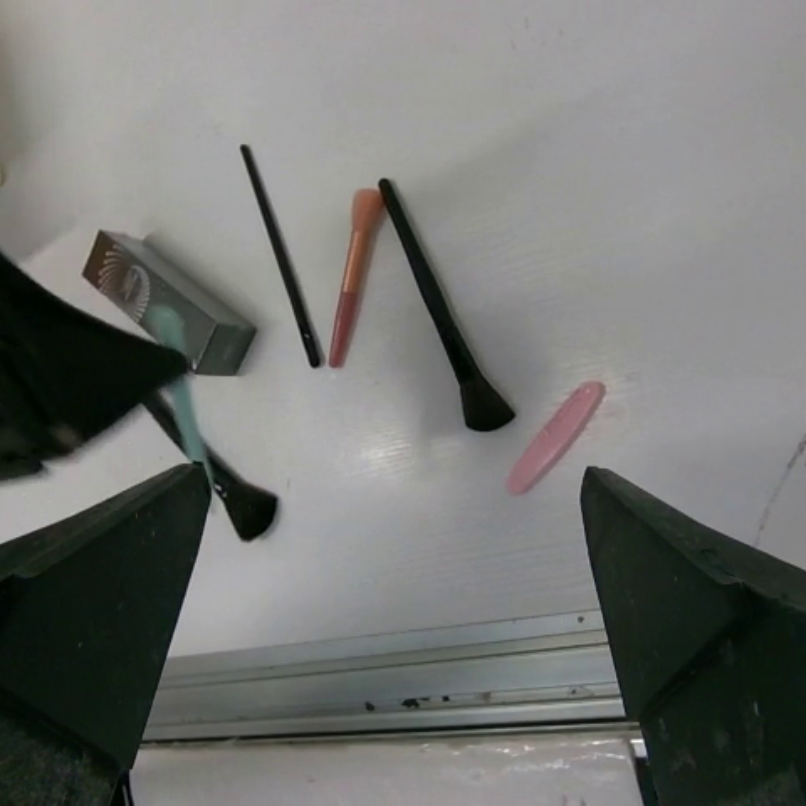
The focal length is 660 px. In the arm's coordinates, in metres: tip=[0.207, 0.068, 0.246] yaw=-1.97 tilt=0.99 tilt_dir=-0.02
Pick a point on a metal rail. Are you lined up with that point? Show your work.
Metal rail: at (435, 680)
Where the gripper would land, going straight down: (623, 441)
Error right in the image ≈ -0.118 m
Error up in the image ≈ -0.154 m
Image right, in the arm's axes = (cos(yaw), sin(yaw)) = (cos(-1.97), sin(-1.97)) = (-0.389, -0.921)
Image up, in the arm's axes = (-sin(yaw), cos(yaw)) = (0.921, -0.389)
Move = error right · image right + error up · image up = -0.118 · (-0.389, -0.921) + (-0.154) · (0.921, -0.389) = (-0.096, 0.169) m
Target = tip + move = (0.207, 0.068) + (-0.096, 0.169) = (0.111, 0.237) m
Length of the move = √((-0.096)² + 0.169²) = 0.194 m
Lined up (within 0.02 m)? 0.194 ≥ 0.02, so no
